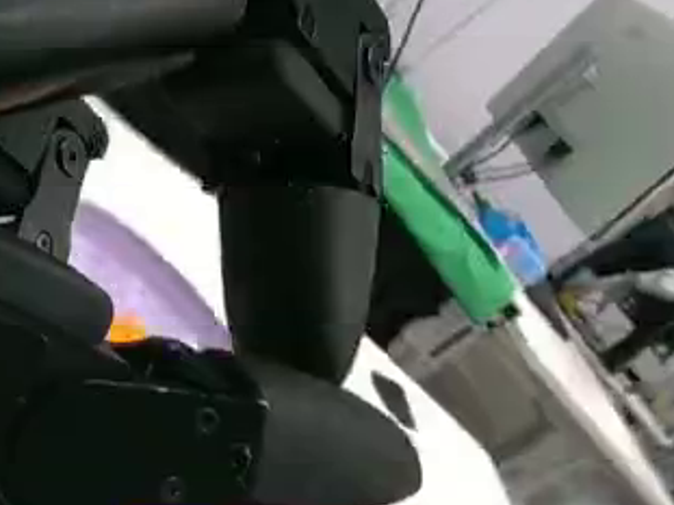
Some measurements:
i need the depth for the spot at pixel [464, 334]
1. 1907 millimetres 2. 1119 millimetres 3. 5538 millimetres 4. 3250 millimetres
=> 2
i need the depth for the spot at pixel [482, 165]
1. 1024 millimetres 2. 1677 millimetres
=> 2
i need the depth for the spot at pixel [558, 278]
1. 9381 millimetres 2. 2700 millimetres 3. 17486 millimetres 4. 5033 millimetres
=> 2
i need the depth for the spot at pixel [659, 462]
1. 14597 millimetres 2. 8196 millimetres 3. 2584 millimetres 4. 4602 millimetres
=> 3
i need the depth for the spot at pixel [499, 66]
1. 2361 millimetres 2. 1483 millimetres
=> 1
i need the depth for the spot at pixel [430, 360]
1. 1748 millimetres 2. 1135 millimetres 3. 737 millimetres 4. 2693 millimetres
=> 2
